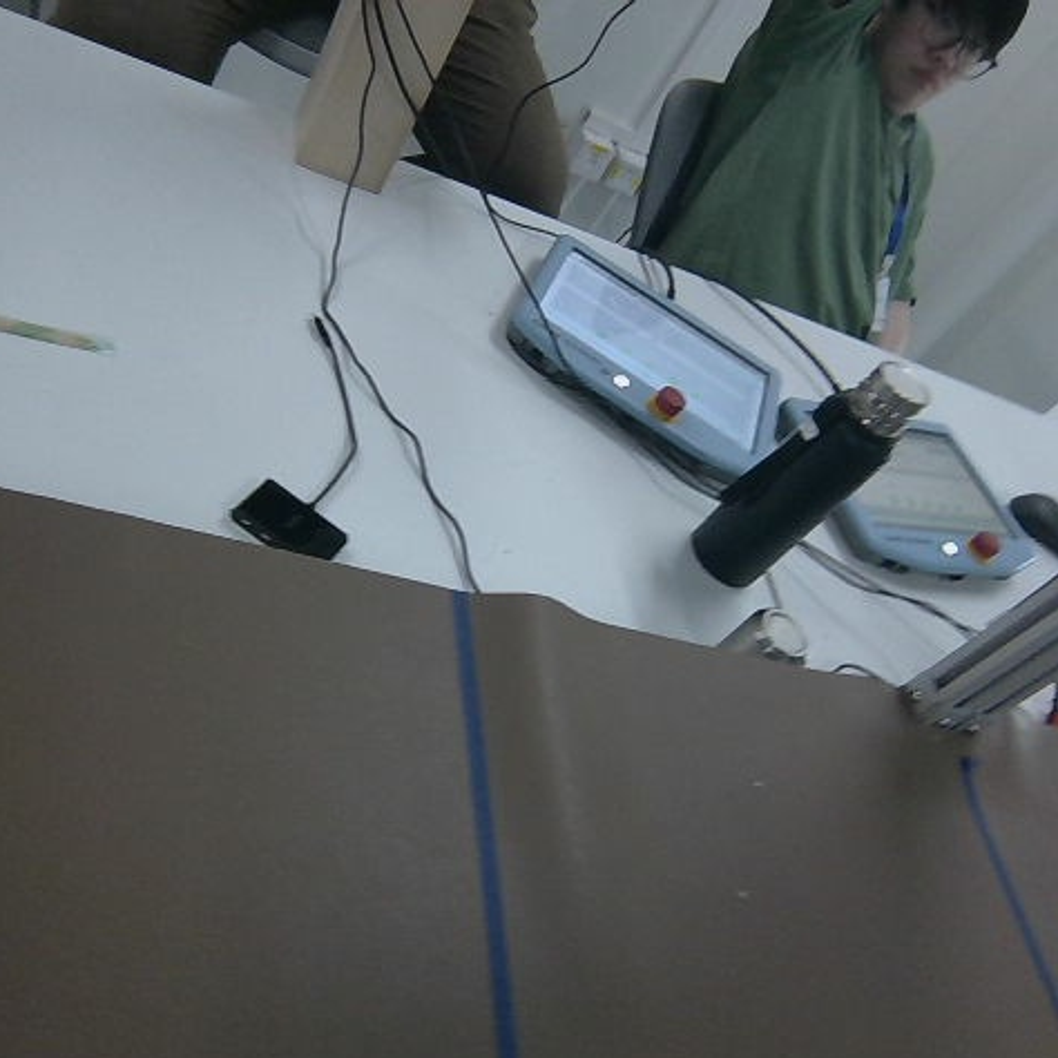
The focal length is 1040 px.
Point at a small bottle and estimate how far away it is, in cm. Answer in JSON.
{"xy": [838, 447], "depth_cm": 81.4}
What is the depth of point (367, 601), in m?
0.566
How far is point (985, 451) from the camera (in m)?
1.384
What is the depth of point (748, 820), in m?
0.598
